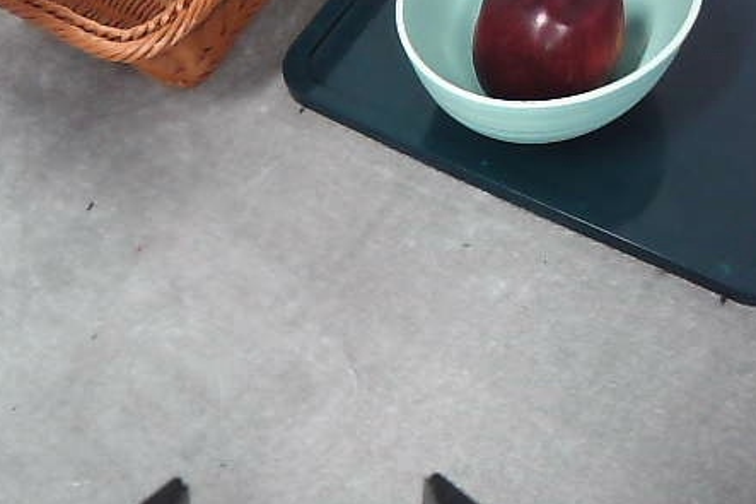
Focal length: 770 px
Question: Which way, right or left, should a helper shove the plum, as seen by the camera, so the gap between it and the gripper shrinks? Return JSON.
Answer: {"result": "left"}

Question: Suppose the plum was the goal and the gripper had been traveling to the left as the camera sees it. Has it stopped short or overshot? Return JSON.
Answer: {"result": "overshot"}

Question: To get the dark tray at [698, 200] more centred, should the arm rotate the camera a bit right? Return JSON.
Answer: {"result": "yes"}

